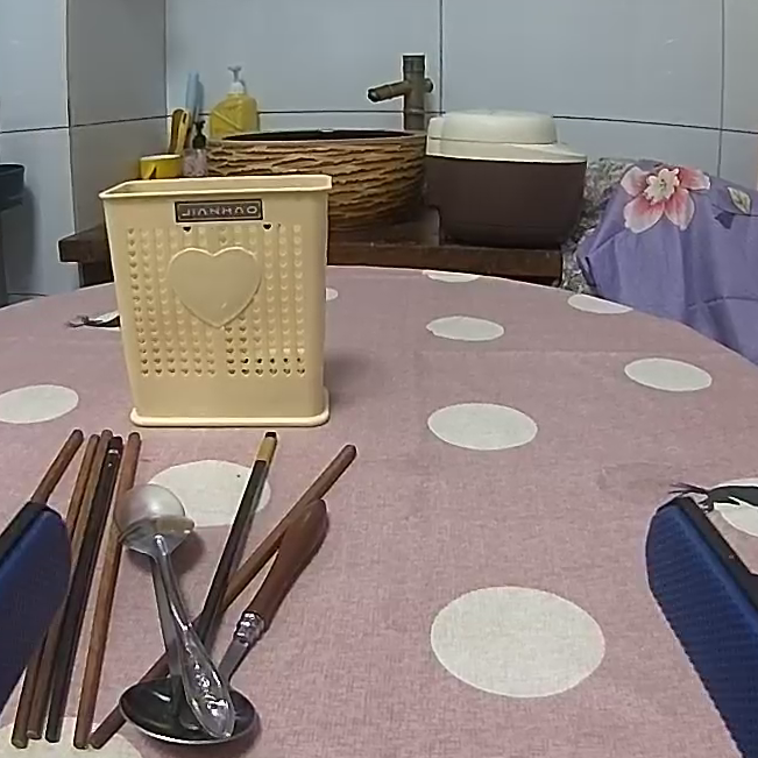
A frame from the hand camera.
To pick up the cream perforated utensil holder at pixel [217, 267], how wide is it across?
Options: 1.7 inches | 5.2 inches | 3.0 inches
5.2 inches
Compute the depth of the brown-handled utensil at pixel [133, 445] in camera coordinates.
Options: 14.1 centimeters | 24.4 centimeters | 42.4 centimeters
42.4 centimeters
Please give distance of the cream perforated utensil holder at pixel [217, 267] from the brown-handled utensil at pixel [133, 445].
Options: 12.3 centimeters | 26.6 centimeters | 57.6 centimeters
12.3 centimeters
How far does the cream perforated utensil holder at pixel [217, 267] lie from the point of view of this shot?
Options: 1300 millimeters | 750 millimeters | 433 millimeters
433 millimeters
